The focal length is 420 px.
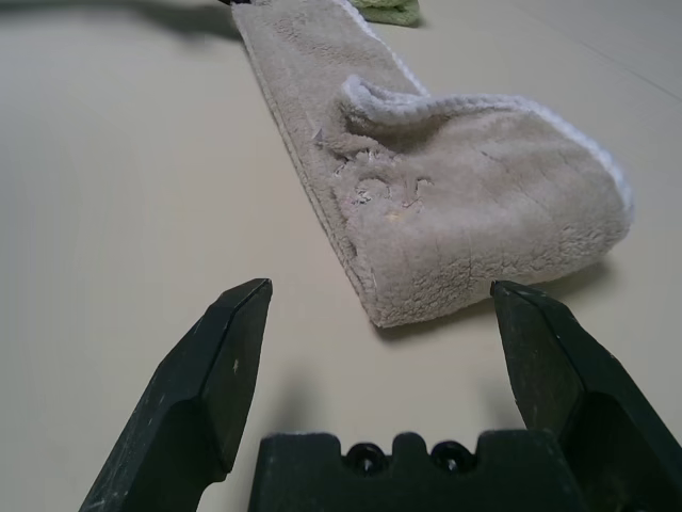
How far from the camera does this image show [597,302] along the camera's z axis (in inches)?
7.36

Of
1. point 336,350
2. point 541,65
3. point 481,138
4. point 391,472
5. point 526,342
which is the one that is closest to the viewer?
point 391,472

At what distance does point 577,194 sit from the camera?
167mm

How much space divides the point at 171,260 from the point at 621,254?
8.62 inches

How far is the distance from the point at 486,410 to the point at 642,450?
0.08 metres

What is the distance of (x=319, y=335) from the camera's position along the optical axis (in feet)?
0.51

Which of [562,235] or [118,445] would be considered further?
[562,235]

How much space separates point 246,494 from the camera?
0.380ft

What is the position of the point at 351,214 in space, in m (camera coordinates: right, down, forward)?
(0.006, -0.018, 0.176)

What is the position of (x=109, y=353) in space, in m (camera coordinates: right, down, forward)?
(-0.076, 0.032, 0.138)

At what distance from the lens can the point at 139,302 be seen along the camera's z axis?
15.4 centimetres

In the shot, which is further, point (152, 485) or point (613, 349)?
point (613, 349)

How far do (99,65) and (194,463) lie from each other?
289 mm

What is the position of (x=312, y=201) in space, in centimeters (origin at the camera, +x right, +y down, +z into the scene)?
(-1.2, -2.7, 20.3)

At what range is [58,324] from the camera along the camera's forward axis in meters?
0.14

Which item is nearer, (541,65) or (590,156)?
(590,156)

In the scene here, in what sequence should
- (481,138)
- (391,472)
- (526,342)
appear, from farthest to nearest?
(481,138) → (526,342) → (391,472)

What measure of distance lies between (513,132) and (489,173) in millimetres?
35

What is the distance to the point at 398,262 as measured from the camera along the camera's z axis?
0.15 meters

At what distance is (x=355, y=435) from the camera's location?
13.1 cm

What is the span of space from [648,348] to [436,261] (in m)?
0.10

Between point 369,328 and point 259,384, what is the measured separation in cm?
4.7

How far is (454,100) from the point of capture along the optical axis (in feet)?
0.69
